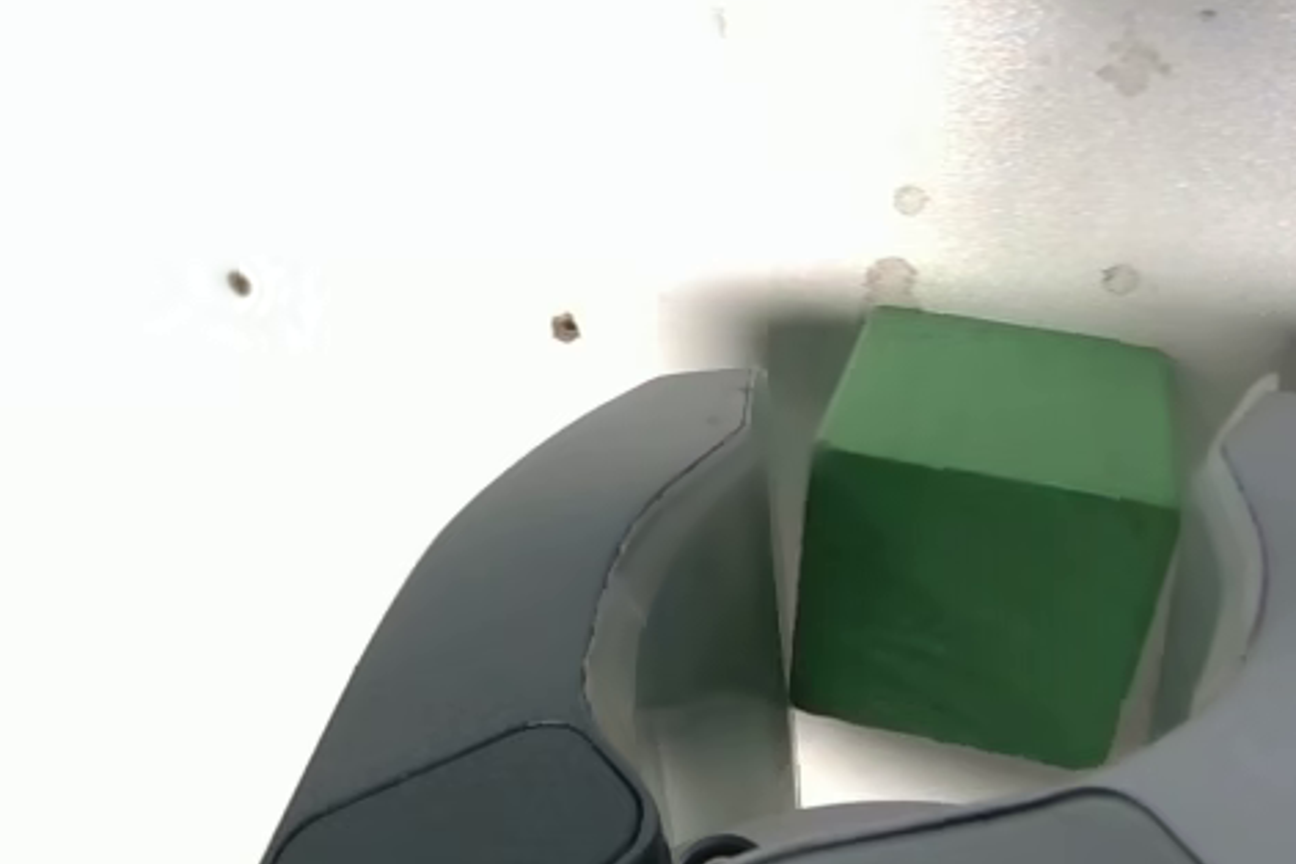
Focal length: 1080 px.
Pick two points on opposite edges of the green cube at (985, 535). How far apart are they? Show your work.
Physical size: about 5.4 cm
Endpoints: (944, 738), (1029, 328)
Size in pixels = sqrt((1029 - 944)^2 + (738 - 328)^2) = 419 px
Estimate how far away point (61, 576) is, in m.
0.227
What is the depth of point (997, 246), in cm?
13.9
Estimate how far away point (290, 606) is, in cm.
21.3
